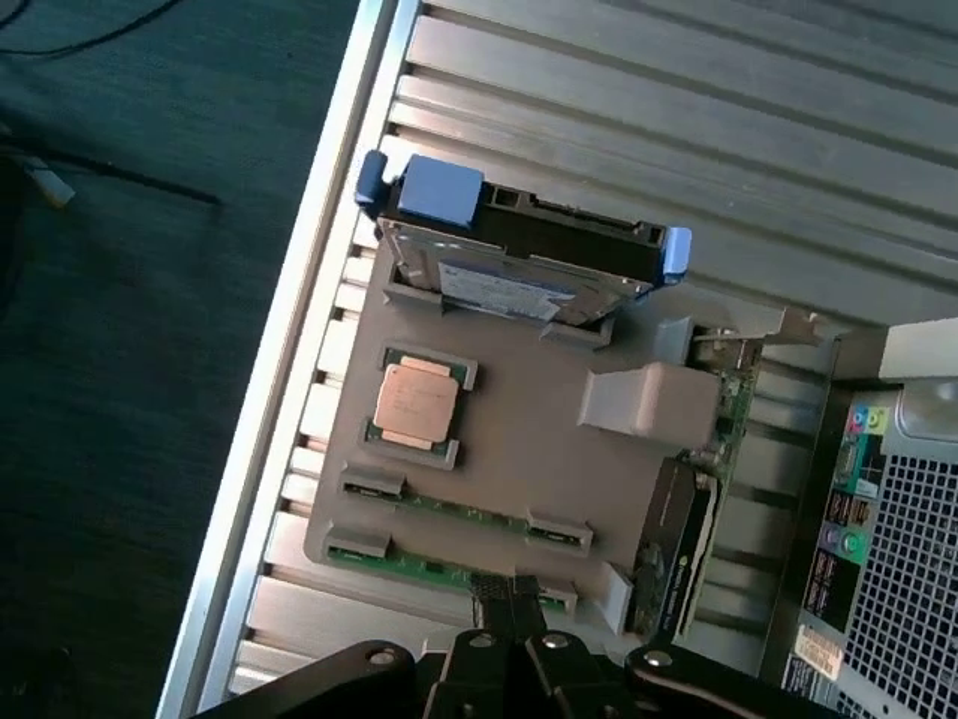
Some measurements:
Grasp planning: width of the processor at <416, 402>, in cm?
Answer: 4.4cm
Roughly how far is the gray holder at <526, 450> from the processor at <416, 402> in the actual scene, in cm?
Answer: 7.1cm
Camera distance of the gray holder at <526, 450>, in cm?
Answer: 35.2cm
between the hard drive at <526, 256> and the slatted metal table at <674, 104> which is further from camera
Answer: the slatted metal table
